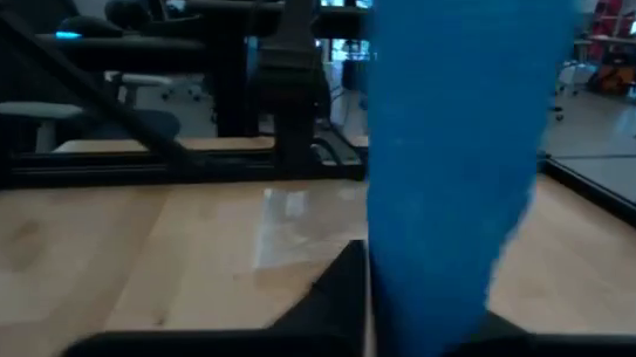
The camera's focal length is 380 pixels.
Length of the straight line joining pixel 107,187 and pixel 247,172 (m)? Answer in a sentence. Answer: That's roughly 0.170 m.
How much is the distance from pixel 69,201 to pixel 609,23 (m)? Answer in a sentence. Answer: It's about 6.025 m.
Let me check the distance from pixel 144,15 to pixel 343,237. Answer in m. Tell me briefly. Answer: Somewhere around 1.026 m.
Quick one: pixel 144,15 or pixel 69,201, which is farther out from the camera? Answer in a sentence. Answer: Pixel 144,15 is more distant.
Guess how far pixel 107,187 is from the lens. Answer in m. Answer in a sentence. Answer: I'd estimate 0.474 m.
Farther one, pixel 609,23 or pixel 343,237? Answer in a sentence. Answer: Pixel 609,23 is farther.
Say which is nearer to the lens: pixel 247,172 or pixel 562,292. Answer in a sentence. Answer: Pretty sure it's pixel 562,292.
